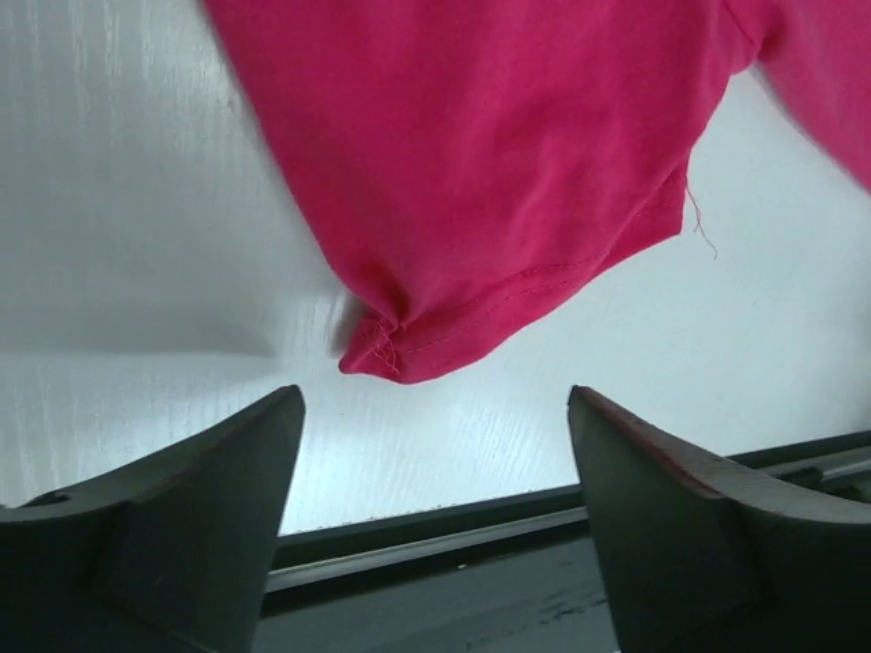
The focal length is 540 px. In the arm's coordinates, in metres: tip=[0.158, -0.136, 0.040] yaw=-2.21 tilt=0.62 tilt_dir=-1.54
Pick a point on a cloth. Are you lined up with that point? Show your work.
Cloth: pixel (479, 153)
Where the gripper would land if lowered vertically: (391, 351)
Gap right in the picture ≈ 0.032 m
Gap up in the picture ≈ 0.057 m
Picture right, in the arm's axes = (cos(yaw), sin(yaw)) = (cos(-2.21), sin(-2.21)) = (-0.597, -0.803)
Picture up, in the arm's axes = (-sin(yaw), cos(yaw)) = (0.803, -0.597)
Move = gap right * picture right + gap up * picture up = 0.032 * (-0.597, -0.803) + 0.057 * (0.803, -0.597) = (0.027, -0.060) m
Goal = tip + move = (0.158, -0.136) + (0.027, -0.060) = (0.185, -0.196) m
Distance to move = sqrt(0.027^2 + (-0.060)^2) = 0.066 m
Lined up (within 0.02 m)? 0.066 >= 0.02, so no
